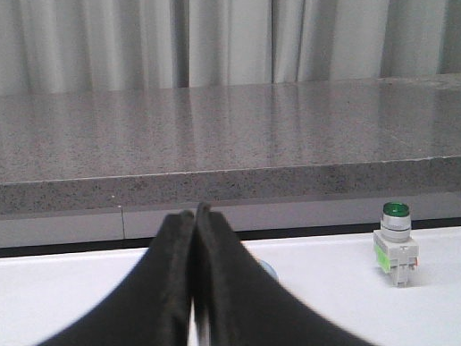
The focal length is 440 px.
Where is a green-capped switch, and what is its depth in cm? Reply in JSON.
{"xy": [396, 243], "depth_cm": 43.5}
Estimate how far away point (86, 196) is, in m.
0.52
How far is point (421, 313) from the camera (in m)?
0.41
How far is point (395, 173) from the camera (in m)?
0.53
